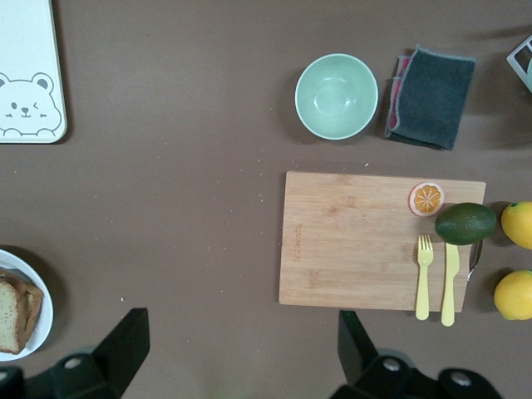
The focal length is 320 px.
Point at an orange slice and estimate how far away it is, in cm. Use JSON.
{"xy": [426, 199], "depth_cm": 52.2}
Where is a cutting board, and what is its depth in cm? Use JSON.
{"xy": [352, 230], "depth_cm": 54.0}
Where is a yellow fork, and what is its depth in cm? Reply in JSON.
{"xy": [426, 253], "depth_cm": 53.5}
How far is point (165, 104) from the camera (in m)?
0.520
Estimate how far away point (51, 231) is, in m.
0.570
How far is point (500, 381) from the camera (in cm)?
60.5
